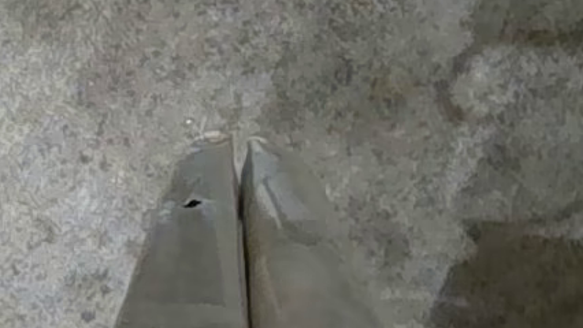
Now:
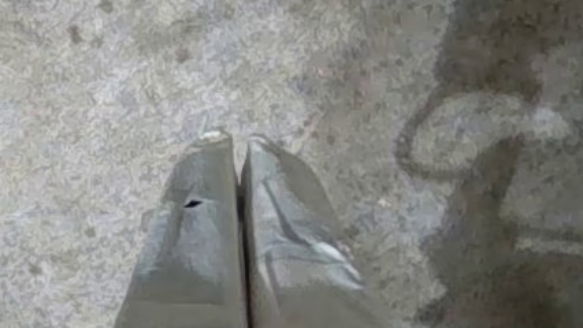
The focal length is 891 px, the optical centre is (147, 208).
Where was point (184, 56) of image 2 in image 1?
out of view
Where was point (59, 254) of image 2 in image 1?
out of view
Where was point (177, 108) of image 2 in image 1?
out of view
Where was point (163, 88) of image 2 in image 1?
out of view
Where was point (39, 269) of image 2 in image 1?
out of view
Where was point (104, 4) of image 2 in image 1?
out of view
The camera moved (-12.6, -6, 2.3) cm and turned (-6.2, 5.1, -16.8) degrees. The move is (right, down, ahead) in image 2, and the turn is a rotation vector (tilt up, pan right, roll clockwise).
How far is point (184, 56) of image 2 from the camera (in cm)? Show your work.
Match in image 1: out of view, so can't triangulate
Depth ≈ 43.3 cm
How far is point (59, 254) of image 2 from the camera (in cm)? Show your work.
Match in image 1: out of view, so can't triangulate
Depth ≈ 48.0 cm
